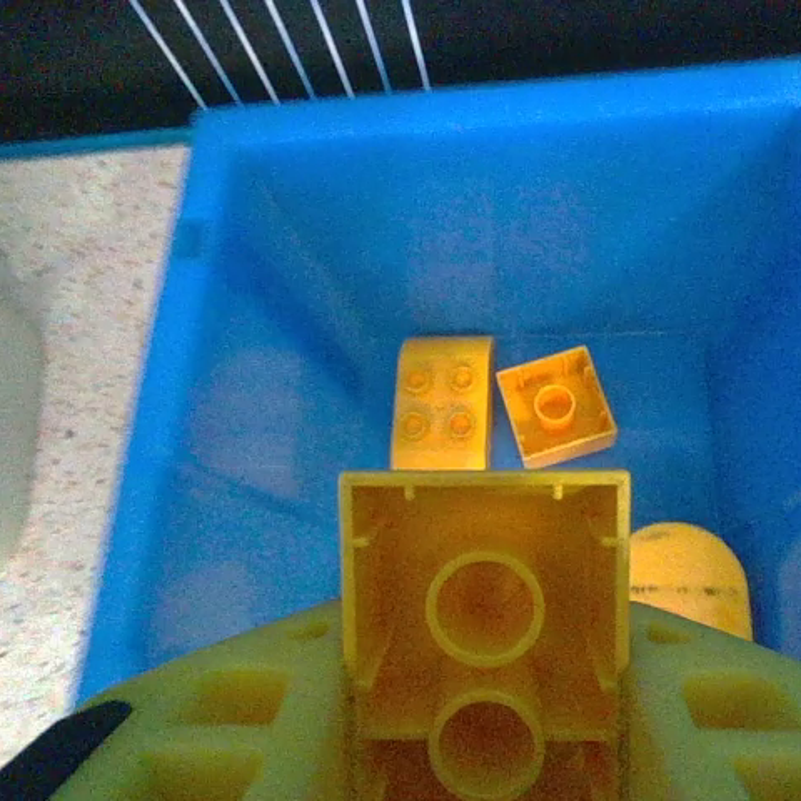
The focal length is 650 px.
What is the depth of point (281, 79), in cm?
30.0
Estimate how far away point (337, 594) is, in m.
0.22
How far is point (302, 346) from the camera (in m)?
0.19
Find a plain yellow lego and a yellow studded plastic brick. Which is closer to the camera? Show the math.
Plain yellow lego: pixel (441, 424), depth: about 21.9 cm
Yellow studded plastic brick: pixel (486, 601), depth: about 9.1 cm
Comparison: 9.1 < 21.9
Answer: yellow studded plastic brick
